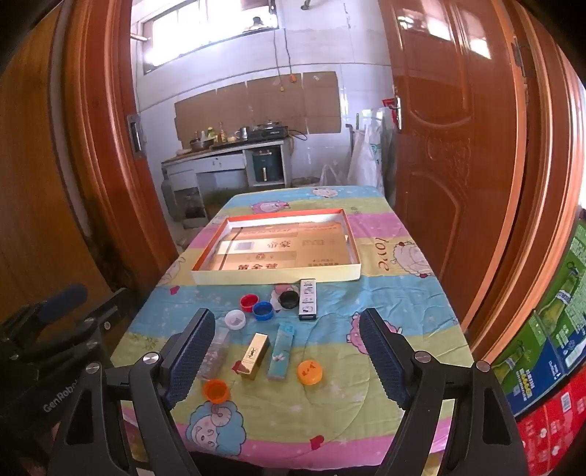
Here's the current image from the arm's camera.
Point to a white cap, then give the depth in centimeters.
(235, 319), 31.8 cm
